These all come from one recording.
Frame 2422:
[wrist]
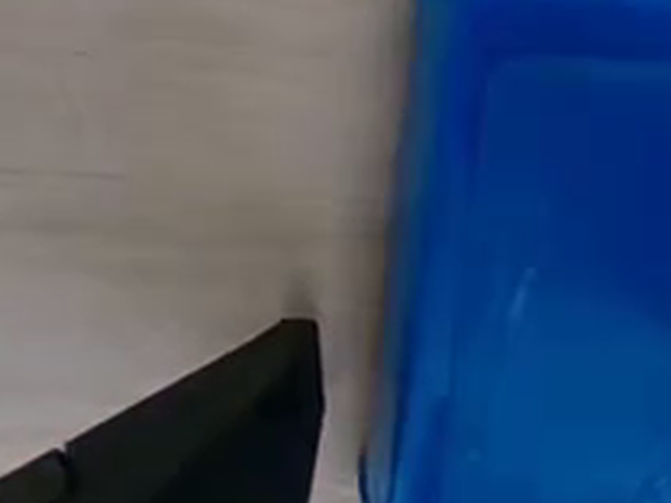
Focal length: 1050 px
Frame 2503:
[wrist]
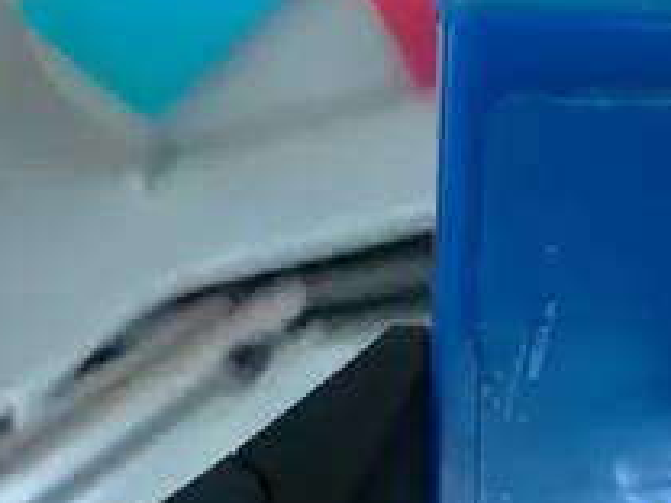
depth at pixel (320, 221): 0.18 m
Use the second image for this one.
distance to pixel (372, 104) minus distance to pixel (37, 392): 0.03 m
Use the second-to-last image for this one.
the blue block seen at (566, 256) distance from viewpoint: 0.09 m
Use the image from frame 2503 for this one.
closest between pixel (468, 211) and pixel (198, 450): pixel (468, 211)
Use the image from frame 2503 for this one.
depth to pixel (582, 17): 0.07 m
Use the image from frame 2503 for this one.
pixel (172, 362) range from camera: 0.20 m
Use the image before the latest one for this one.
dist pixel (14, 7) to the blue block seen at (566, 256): 0.05 m
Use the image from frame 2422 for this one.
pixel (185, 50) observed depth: 0.10 m
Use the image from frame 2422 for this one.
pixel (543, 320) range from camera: 0.10 m
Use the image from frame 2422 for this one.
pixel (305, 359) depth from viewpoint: 0.10 m
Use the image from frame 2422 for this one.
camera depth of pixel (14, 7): 0.09 m
